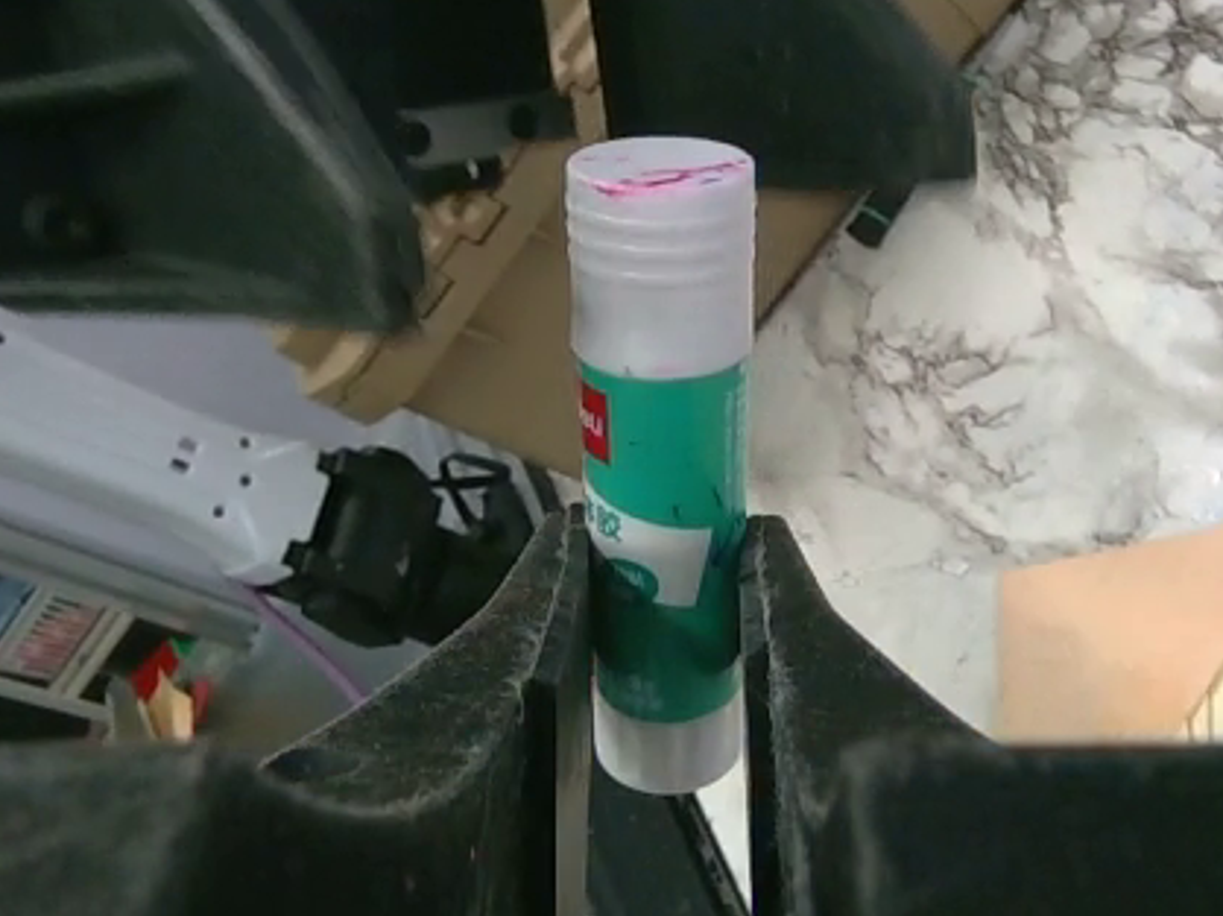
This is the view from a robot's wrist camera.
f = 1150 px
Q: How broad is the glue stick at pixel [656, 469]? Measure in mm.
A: The true width of the glue stick at pixel [656, 469] is 18 mm.
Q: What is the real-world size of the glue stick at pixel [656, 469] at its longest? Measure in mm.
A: The longest visible dimension of the glue stick at pixel [656, 469] is 78 mm.
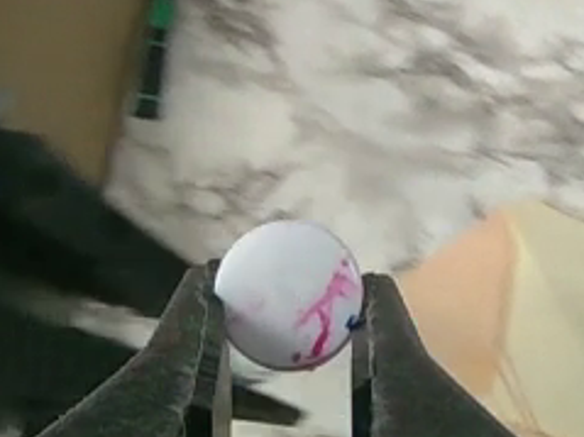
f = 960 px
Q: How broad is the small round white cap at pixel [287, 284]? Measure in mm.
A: The true width of the small round white cap at pixel [287, 284] is 19 mm.
